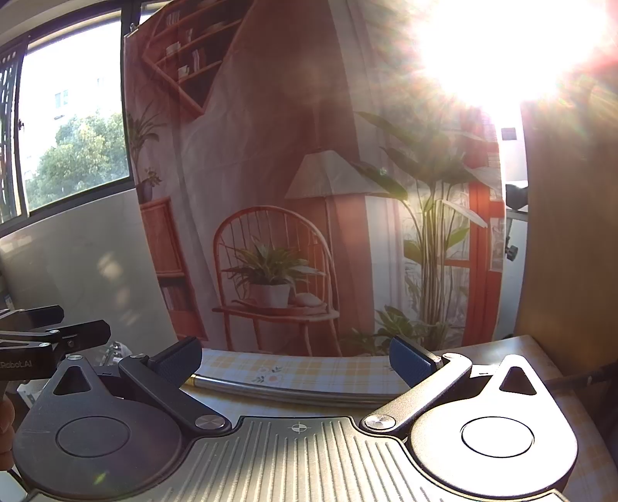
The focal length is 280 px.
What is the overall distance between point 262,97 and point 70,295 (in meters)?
1.270

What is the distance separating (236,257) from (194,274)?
20.6 cm

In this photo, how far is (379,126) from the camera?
0.648 metres

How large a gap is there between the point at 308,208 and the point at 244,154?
25.2 centimetres

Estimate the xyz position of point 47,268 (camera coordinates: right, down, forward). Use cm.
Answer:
(-124.1, -1.0, 104.3)

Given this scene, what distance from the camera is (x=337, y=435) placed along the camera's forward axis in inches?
2.14

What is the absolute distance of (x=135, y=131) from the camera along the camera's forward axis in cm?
90.1

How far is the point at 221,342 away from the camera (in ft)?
3.570

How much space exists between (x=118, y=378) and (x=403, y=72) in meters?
0.802

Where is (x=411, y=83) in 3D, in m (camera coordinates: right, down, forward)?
(0.292, -0.470, 0.575)

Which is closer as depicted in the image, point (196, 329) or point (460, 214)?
point (460, 214)

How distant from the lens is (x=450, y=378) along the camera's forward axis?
7.2 cm

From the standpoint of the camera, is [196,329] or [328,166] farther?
[196,329]

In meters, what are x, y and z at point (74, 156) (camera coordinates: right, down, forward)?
(-1.189, -0.612, 1.123)

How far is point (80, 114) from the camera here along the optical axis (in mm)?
1075

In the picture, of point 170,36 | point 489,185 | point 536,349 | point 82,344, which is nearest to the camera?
point 82,344

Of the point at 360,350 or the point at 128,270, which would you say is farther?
the point at 128,270

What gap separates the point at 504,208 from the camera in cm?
59.5

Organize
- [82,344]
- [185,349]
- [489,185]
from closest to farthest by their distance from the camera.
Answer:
[185,349]
[82,344]
[489,185]

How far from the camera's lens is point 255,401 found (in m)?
0.509

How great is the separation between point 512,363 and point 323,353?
909 mm

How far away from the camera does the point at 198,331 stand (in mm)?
1105

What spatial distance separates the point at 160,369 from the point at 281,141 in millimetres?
762
